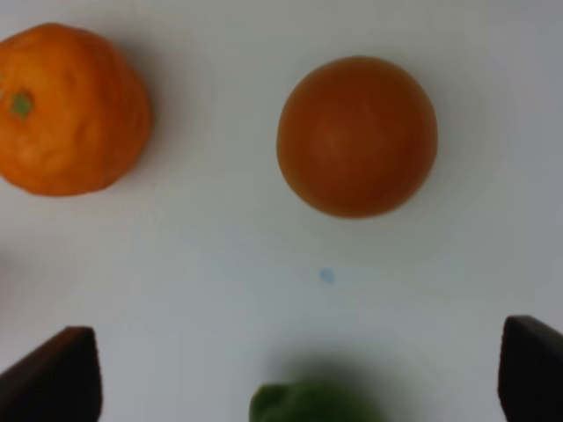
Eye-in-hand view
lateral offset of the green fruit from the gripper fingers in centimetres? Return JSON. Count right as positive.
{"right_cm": 0.5}
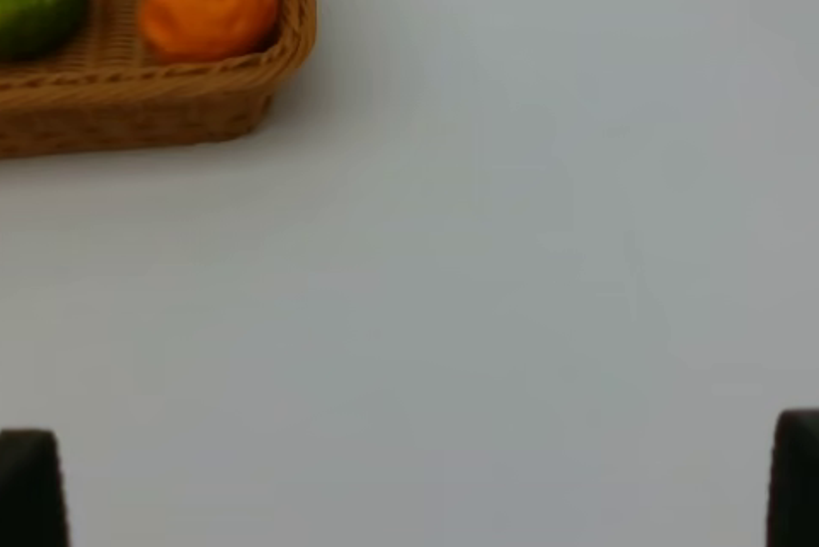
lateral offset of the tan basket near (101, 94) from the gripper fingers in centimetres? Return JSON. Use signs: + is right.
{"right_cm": -13.4}
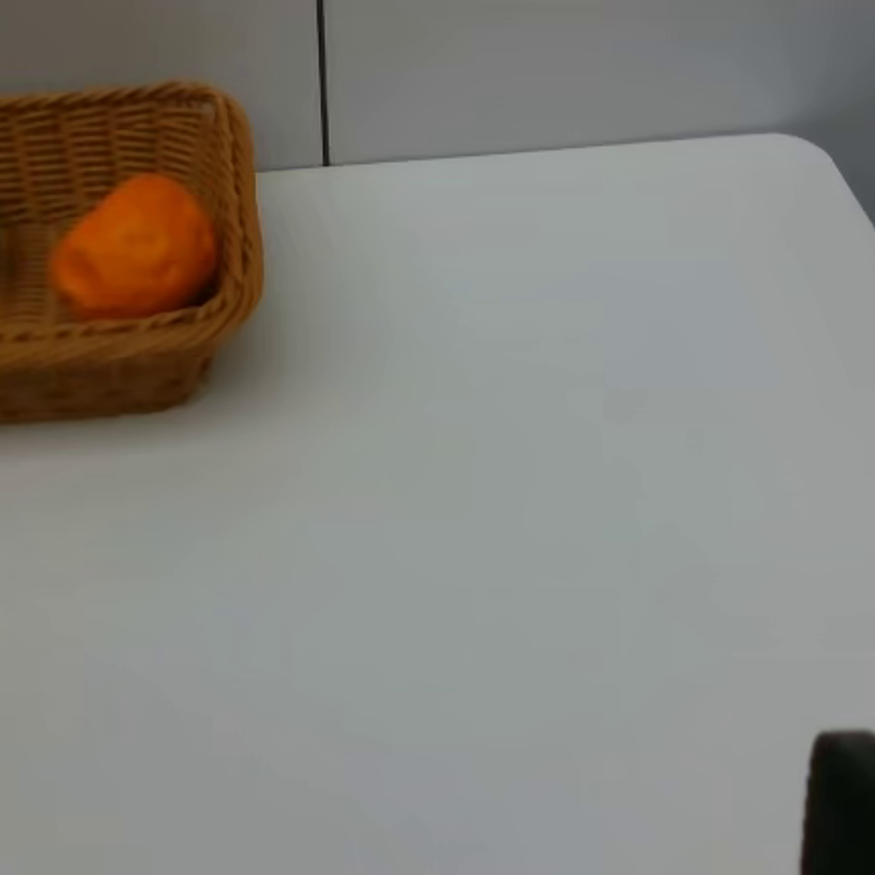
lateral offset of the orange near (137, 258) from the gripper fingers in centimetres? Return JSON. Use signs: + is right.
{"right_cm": -8.8}
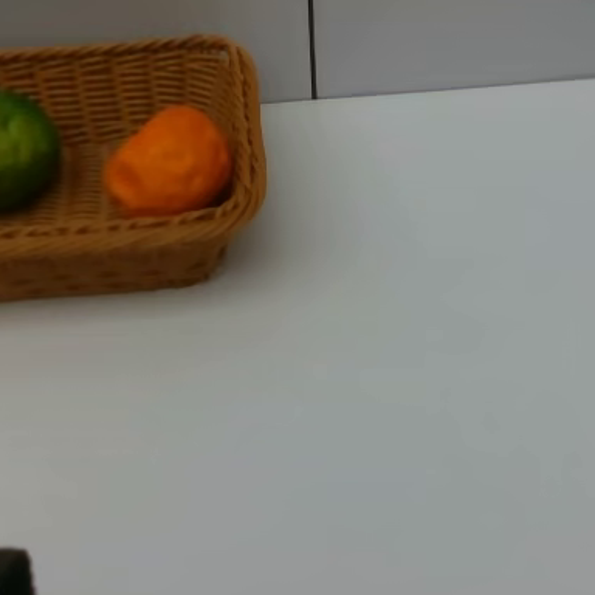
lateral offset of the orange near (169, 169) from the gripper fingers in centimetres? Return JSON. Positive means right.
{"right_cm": -8.8}
